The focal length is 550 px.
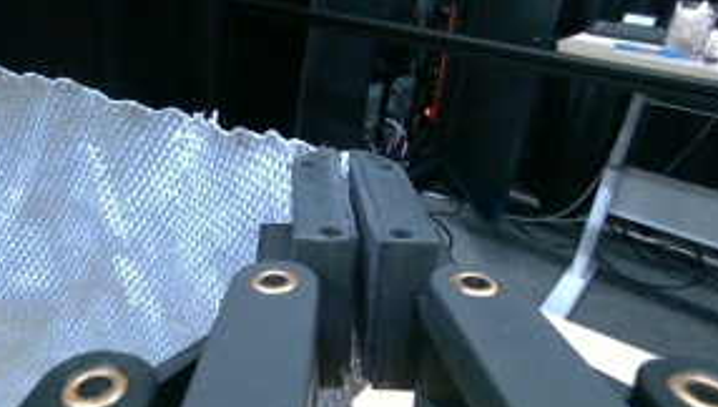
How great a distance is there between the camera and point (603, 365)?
1.533 ft

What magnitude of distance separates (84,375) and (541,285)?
5.686 ft

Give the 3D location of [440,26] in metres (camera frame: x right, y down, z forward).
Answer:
(0.297, -0.657, 2.037)

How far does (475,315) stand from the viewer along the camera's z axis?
0.067 metres

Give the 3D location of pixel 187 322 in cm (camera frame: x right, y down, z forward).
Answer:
(-5.1, 3.5, 15.9)

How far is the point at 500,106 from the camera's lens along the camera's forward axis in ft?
5.437

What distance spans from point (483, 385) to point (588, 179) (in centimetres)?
202.4

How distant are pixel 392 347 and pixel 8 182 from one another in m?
0.163

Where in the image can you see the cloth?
[79,265]

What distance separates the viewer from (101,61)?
1.347m

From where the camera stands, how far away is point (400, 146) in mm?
1952

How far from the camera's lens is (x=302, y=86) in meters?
1.630

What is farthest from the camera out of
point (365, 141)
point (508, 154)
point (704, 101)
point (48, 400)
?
point (365, 141)

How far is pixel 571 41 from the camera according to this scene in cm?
117.9

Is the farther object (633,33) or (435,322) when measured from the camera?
(633,33)

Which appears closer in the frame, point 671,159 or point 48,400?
point 48,400

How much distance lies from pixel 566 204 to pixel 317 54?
103.9 centimetres

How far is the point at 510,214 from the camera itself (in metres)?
2.048
